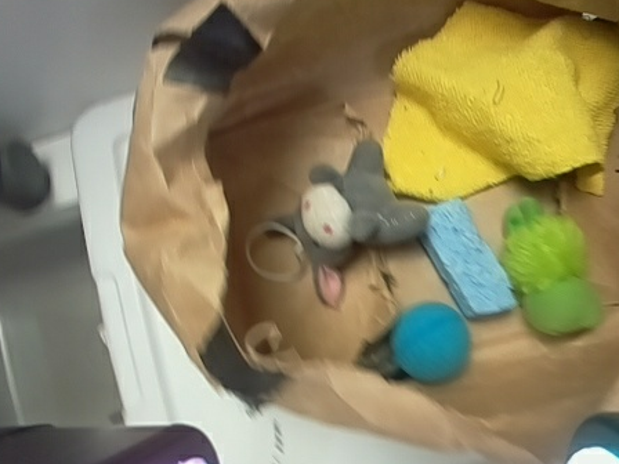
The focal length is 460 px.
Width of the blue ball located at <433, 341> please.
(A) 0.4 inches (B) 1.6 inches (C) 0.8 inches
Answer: (B)
